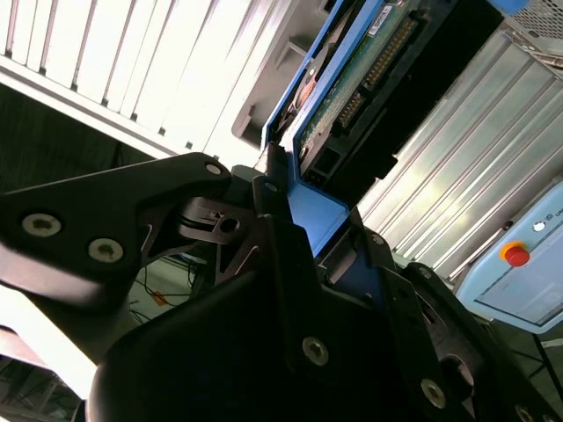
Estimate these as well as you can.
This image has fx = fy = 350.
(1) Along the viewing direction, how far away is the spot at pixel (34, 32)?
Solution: 41.0 cm.
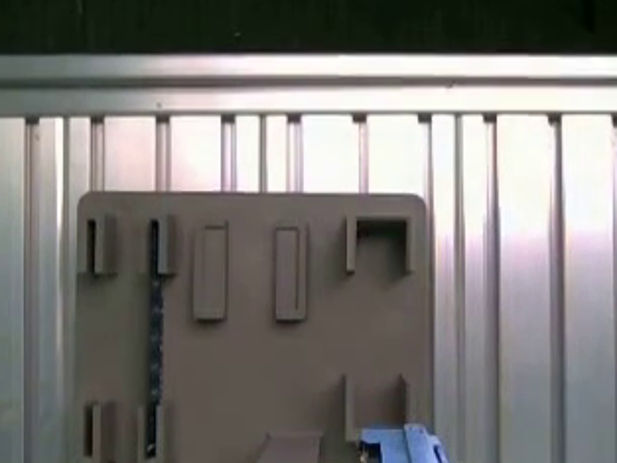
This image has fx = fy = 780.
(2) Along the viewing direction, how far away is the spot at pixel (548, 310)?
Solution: 46.1 cm.
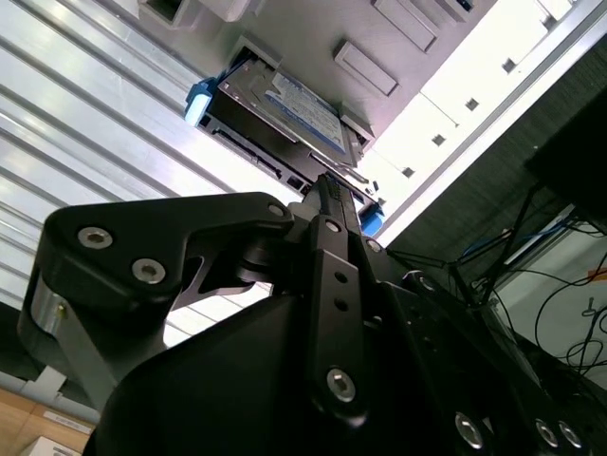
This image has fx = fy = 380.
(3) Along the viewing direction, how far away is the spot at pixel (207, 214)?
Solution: 9.7 cm.
